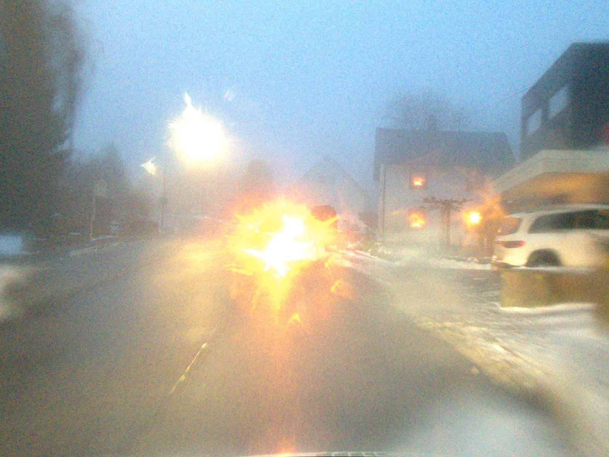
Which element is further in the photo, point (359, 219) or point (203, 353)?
point (359, 219)

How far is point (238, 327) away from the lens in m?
9.44

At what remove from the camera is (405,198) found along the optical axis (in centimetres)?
4180

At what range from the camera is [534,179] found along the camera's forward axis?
1523 cm

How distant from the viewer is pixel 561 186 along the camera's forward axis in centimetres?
1673

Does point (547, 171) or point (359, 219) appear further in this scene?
point (359, 219)

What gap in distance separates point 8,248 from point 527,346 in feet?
69.5

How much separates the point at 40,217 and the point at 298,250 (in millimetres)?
14517

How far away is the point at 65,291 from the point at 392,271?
10.1 meters

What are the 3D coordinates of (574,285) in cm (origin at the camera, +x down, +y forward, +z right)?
(106, 1174, 525)

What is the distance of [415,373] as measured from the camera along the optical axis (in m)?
6.53

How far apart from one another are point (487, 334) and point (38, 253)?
1958 cm

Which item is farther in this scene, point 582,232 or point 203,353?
point 582,232

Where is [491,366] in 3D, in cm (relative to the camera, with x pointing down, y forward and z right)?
(146, 673, 207)

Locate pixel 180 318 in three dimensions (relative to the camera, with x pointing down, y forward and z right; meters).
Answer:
(1.43, 10.37, -2.06)

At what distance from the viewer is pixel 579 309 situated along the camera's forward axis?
11176 millimetres

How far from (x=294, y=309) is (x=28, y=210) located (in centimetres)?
2135

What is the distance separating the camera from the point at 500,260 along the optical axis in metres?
13.2

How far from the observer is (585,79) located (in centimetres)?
1507

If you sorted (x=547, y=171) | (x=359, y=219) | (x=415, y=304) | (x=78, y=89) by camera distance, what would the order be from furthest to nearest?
(x=359, y=219) → (x=78, y=89) → (x=547, y=171) → (x=415, y=304)

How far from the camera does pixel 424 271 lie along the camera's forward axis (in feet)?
65.1

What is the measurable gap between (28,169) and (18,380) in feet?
80.3

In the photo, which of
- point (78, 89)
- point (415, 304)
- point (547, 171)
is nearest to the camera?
point (415, 304)
